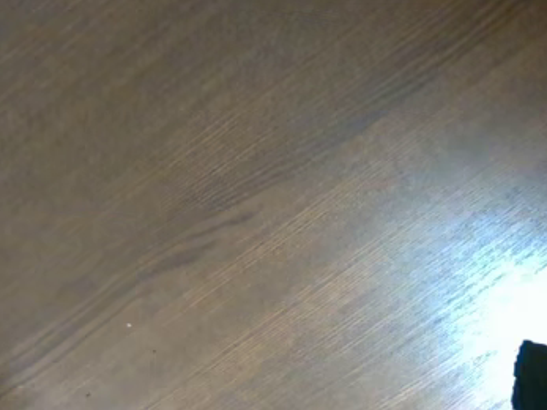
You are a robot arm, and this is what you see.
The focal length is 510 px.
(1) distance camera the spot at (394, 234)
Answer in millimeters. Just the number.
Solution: 394
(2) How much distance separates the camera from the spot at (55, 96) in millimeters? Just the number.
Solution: 360
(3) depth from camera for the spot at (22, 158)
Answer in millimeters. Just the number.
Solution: 363
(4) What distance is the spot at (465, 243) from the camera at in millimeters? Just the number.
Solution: 400
